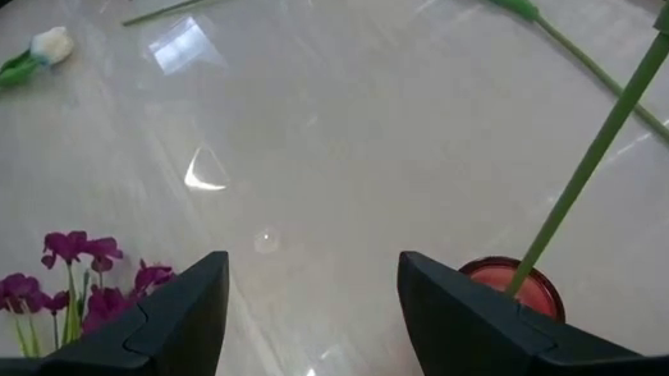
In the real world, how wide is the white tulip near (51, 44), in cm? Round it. ~5 centimetres
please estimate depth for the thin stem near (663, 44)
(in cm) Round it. ~10 centimetres
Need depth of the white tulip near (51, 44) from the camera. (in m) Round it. ~0.46 metres
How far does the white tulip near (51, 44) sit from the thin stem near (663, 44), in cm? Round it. ~53 centimetres
